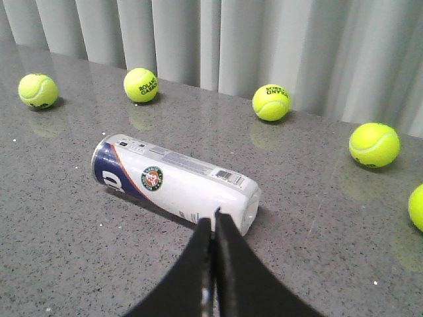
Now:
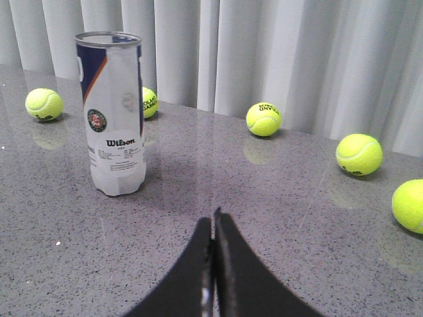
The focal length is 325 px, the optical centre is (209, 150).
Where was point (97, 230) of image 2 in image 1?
[98, 241]
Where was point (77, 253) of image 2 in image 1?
[78, 268]
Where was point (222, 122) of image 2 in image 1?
[227, 104]
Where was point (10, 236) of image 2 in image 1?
[10, 250]
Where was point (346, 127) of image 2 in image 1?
[360, 109]
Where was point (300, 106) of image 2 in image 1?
[310, 86]
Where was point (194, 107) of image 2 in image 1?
[197, 86]
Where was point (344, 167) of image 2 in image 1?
[357, 159]
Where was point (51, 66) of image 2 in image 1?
[45, 41]
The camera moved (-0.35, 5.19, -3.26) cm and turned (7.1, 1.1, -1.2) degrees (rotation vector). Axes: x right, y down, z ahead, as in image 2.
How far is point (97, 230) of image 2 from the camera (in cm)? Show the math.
Match in image 1: (98, 241)
Lens distortion: small
With the camera's turn undone = (98, 241) rotated by (-7.1, -1.1, 1.2) degrees = (84, 284)
Shift in y = 284 − 230 = 54 px
Pixels from centre = 284 − 150 = 134 px
Depth = (focal length × move down − pixels from centre × move ahead) ÷ shift = (325 × 5.19 − 134 × (-3.26)) ÷ 54 = (1686.75 − (-436.84)) ÷ 54 = 2123.59 ÷ 54 = 39.3 cm
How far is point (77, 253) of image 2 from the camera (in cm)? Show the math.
Match in image 1: (78, 268)
Lens distortion: small
With the camera's turn undone = (78, 268) rotated by (-7.1, -1.1, 1.2) degrees = (60, 314)
Shift in y = 314 − 253 = 61 px
Pixels from centre = 314 − 150 = 164 px
Depth = (focal length × move down − pixels from centre × move ahead) ÷ shift = (325 × 5.19 − 164 × (-3.26)) ÷ 61 = (1686.75 − (-534.64)) ÷ 61 = 2221.39 ÷ 61 = 36.4 cm
